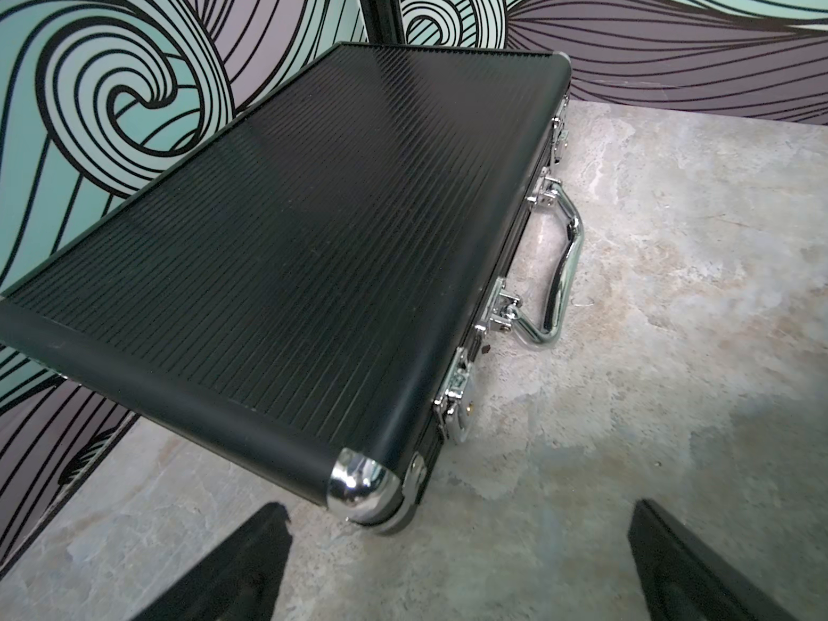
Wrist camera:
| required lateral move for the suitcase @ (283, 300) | Left. |
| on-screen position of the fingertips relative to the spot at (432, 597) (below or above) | Above. |
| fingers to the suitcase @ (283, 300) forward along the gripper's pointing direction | 2.6 inches. |
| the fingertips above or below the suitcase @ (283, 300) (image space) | Below. |
